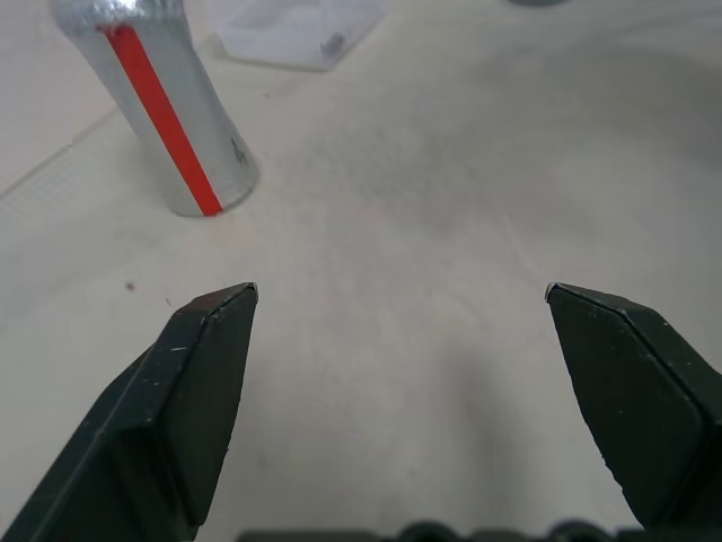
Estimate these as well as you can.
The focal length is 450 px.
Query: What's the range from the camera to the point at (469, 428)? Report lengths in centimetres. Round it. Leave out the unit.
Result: 15
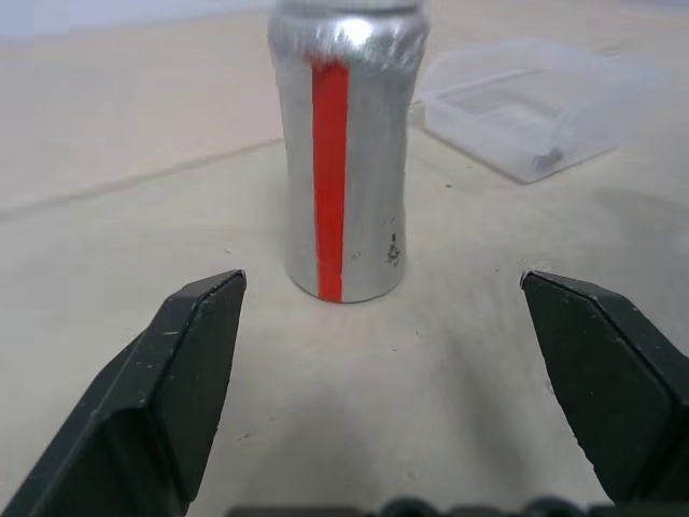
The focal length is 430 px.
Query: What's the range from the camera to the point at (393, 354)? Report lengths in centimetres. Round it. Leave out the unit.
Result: 16
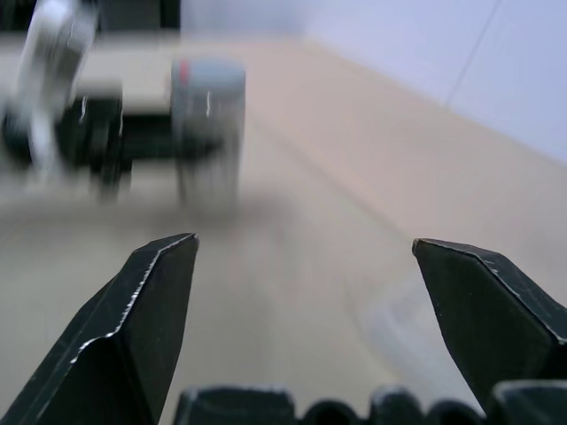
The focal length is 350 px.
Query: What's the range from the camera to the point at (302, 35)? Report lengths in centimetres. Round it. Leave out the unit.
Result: 89
